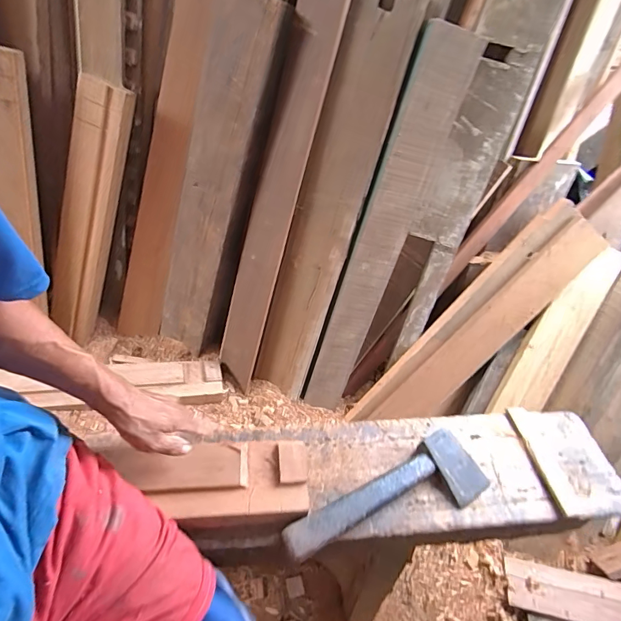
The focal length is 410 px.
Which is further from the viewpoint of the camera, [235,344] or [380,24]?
[235,344]

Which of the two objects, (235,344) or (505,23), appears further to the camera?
(235,344)

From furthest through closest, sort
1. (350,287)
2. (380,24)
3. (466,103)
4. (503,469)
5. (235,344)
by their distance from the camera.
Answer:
(235,344)
(350,287)
(466,103)
(380,24)
(503,469)

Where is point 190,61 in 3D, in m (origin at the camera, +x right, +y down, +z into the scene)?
(-0.232, -0.481, 0.802)

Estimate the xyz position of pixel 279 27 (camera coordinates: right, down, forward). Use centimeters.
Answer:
(-5.7, -51.7, 75.7)

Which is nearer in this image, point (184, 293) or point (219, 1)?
point (219, 1)

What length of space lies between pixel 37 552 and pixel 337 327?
0.75 metres

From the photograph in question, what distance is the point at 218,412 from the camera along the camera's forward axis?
107.7cm

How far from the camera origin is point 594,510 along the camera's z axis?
0.65m

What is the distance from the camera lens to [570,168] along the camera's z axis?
1.04 metres

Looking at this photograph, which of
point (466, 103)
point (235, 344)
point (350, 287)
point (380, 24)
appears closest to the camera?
point (380, 24)

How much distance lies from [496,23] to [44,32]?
2.807ft

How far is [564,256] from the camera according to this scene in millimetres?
1038

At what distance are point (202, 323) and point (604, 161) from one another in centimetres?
142.9

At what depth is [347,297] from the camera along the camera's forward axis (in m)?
1.00

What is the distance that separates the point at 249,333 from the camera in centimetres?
109.2

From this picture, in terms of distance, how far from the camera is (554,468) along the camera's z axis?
700 mm

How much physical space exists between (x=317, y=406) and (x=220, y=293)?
16.62 inches

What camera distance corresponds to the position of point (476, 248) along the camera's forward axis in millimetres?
1103

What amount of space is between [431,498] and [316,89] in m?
0.76

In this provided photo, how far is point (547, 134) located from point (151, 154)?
0.97 m

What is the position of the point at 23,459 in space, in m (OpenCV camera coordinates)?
(-0.289, 0.150, 0.418)

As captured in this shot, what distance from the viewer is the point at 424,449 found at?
67.8 cm
